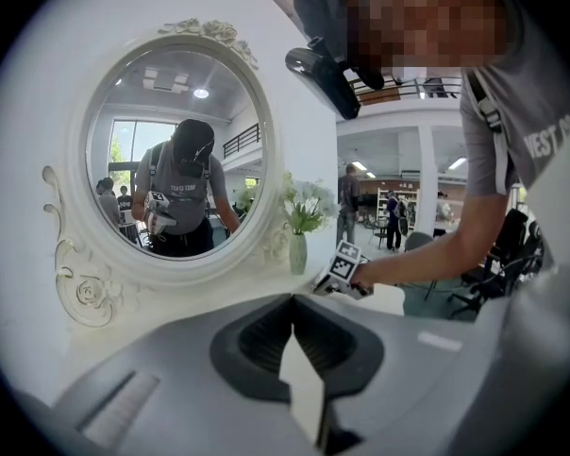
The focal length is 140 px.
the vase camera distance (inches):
19.3
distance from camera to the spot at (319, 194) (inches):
16.4
